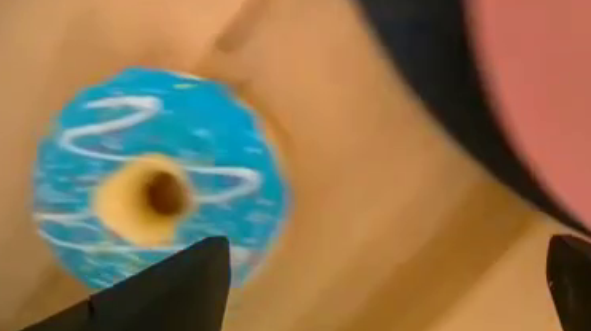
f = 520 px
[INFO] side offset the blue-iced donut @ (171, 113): left by 2.6 in
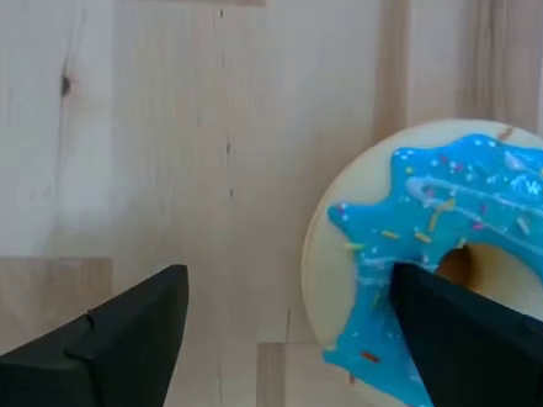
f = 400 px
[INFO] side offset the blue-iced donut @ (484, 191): right by 1.8 in
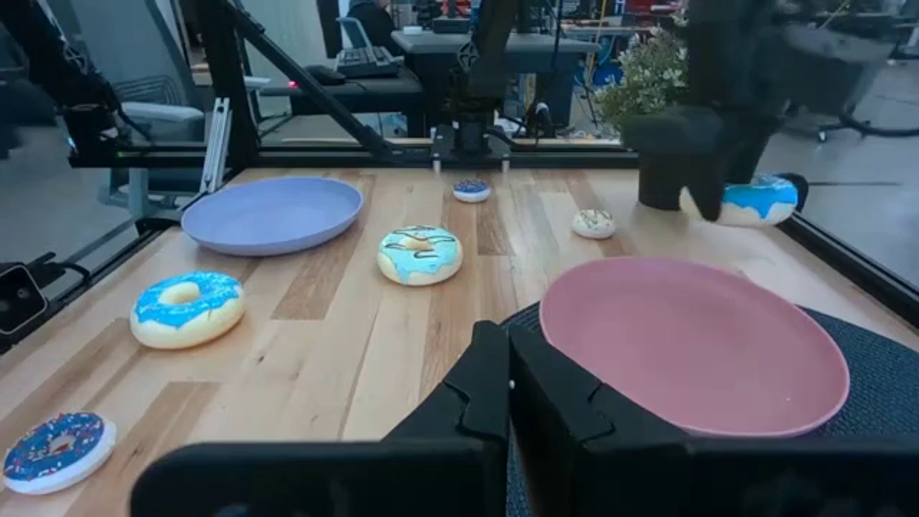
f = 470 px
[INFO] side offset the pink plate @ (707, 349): right by 6.6 in
